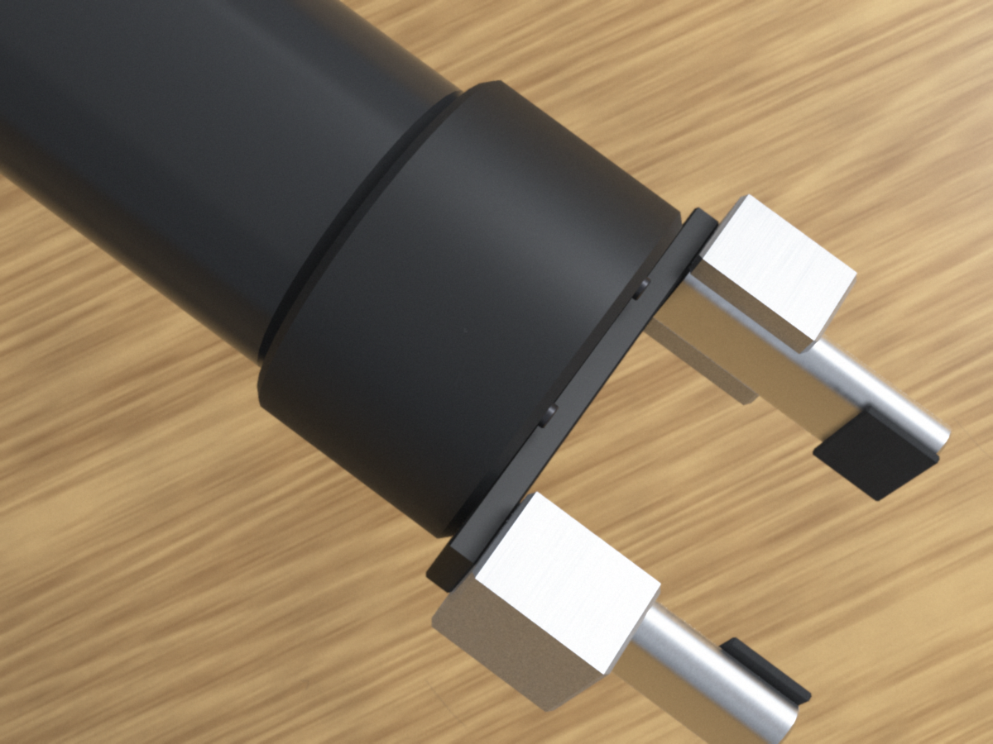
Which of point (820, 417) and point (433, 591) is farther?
point (433, 591)

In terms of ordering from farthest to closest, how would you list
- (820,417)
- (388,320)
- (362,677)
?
1. (362,677)
2. (820,417)
3. (388,320)

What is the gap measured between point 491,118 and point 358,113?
2.3cm

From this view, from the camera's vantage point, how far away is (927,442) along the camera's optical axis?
0.28 m

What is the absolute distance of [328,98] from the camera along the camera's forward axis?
25.3cm

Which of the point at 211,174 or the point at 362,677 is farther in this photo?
the point at 362,677

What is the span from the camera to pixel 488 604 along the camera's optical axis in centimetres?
24.7

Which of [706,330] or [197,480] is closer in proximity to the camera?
[706,330]

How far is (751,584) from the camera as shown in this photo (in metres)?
0.50

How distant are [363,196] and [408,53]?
38 mm

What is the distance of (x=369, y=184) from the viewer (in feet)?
0.82

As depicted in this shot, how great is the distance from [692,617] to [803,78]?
0.649 feet

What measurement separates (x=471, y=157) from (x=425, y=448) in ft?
0.17

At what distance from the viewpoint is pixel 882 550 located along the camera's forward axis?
0.50 meters

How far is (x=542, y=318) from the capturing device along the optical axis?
0.795ft

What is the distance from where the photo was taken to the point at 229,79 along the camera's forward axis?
0.25 m

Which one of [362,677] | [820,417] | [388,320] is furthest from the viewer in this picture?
[362,677]

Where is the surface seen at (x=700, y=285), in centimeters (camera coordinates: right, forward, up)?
(4.0, 28.6, 1.7)

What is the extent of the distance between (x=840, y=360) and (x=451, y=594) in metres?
0.09

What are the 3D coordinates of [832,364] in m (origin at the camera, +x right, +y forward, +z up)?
(0.066, 0.285, 0.002)

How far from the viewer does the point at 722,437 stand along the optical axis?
1.654ft

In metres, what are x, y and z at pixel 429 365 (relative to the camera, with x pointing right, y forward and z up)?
(-0.011, 0.244, 0.001)
